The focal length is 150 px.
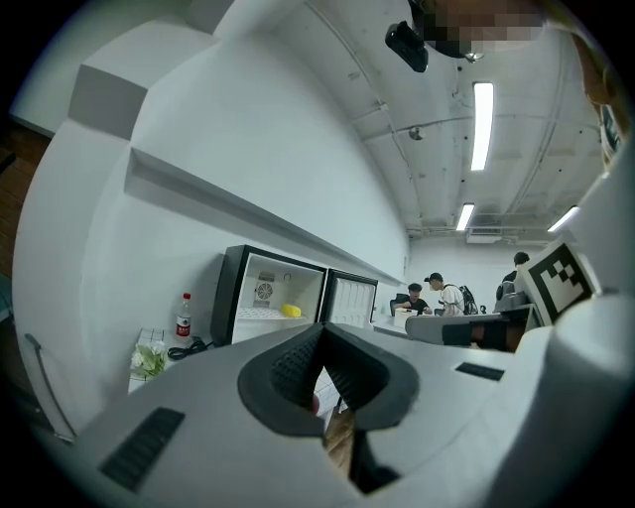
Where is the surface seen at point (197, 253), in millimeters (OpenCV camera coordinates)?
(-575, 3, 598)

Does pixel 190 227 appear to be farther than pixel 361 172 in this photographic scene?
No

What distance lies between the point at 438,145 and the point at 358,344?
287.2cm

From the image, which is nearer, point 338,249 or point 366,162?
point 338,249

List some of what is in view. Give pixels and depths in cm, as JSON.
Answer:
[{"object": "yellow food", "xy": [290, 311], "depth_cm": 64.3}]

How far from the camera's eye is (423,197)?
279.6 centimetres

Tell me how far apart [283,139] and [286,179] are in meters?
0.274

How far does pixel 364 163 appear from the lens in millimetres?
1736

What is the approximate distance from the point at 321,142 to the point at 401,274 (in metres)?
3.343

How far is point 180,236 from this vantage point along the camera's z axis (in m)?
0.534

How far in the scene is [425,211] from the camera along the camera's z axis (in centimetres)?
321.2

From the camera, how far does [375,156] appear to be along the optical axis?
1.984 m

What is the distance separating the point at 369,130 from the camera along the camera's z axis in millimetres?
1548

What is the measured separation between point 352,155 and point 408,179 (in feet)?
4.777

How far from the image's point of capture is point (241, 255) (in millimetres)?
464

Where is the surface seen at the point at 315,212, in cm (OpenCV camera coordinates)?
(-2.9, -28.3, 103.1)

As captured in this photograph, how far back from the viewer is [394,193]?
9.038ft
